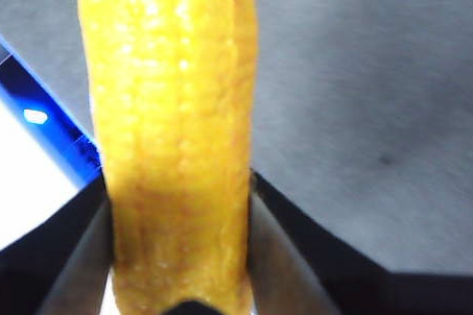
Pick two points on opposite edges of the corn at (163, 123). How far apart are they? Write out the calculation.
Actual span ≈ 3.5 cm
Edges: (95, 130), (250, 115)
Apparent span = √((250 - 95)² + (130 - 115)²) = 156 px
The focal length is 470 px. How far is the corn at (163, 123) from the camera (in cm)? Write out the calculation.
Distance = focal length · actual span / apparent span = 470 · 3.5 / 156 = 10.5 cm
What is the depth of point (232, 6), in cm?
9.6
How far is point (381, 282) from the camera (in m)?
0.061
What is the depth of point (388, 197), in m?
0.301
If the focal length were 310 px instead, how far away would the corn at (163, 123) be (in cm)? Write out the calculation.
Distance = focal length · actual span / apparent span = 310 · 3.5 / 156 = 7.0 cm
